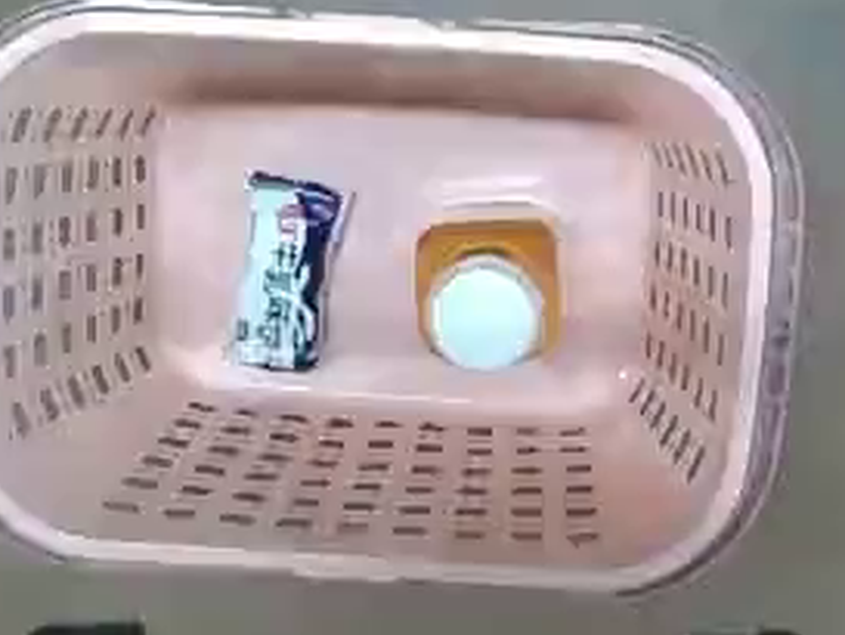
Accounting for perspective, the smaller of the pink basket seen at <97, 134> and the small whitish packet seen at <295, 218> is the small whitish packet.
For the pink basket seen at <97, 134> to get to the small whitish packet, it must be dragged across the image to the right.
